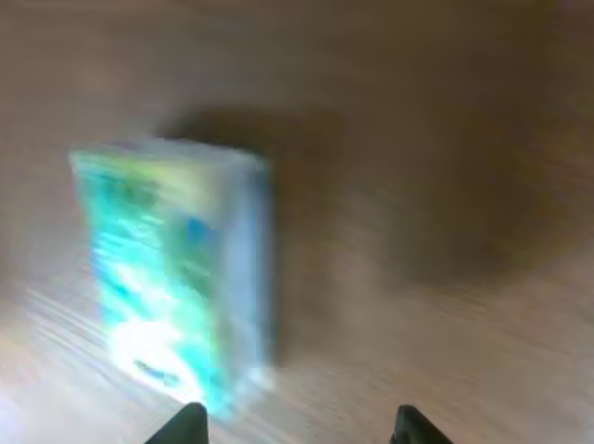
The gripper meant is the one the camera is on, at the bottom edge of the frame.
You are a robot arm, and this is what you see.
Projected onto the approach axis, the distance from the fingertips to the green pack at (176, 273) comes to 40mm.
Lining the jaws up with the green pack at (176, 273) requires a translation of 33mm left and 15mm up.
